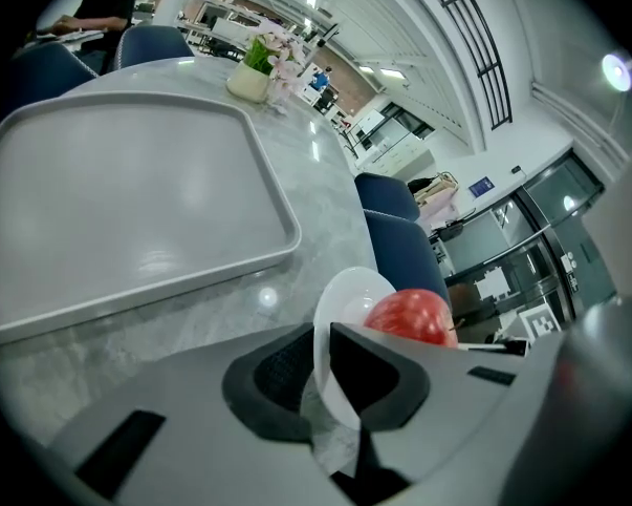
Next: the spot at pixel (320, 163) or the red apple at (412, 316), which is closer to the camera? -> red apple at (412, 316)
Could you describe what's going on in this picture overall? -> A gripper is holding the rim of a tilted white dish, with a round, streaky red object that looks like an apple beside it. Below is a pale marbled table with a large grey tray and a vase of flowers, with dark blue chairs around it. Behind that is a bright indoor space with glass doors, ceiling lights and people in the background.
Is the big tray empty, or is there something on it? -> The tray is empty.
which is nearer, the spot at pixel (433, 321) or the spot at pixel (242, 172) -> spot at pixel (433, 321)
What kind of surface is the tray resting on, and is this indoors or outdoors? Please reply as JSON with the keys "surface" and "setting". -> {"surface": "pale grey marbled tabletop", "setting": "indoors"}
